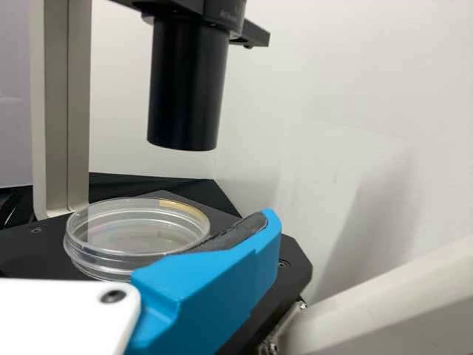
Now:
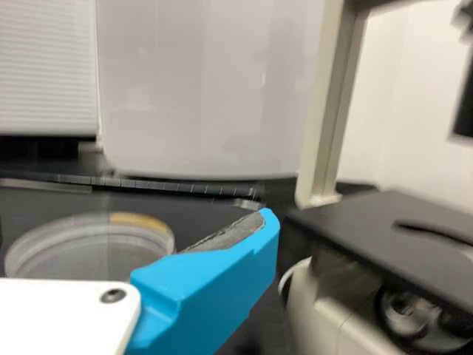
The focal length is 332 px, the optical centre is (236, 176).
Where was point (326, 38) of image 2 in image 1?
[32, 16]
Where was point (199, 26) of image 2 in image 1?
out of view
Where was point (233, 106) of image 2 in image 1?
out of view
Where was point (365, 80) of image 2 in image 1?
hidden
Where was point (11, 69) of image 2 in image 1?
out of view
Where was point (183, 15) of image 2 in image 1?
out of view
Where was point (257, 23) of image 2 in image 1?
out of view
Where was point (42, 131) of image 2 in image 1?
out of view
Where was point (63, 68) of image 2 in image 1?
out of view
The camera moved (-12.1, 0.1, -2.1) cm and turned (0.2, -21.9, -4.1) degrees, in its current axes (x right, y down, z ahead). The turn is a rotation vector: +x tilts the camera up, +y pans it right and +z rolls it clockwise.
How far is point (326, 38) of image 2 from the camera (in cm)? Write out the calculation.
Same point in image 1: (32, 16)
Lens distortion: small
Without the rotation = (32, 16) rotated by (-0.2, 21.9, 4.1) degrees = (189, 30)
Parallax in x = 189 - 326 = -137 px
Pixels from centre = 189 - 236 = -47 px
Depth = (focal length * move right - pixels from centre * move ahead) / parallax = (332 * (-12.1) - (-47) * (-2.1)) / (-137) = (-4017.2 - 98.7) / (-137) = -4115.9 / (-137) = 30.0 cm
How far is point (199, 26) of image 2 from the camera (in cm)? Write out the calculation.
Same point in image 1: out of view, so can't triangulate
Depth: about 36.3 cm
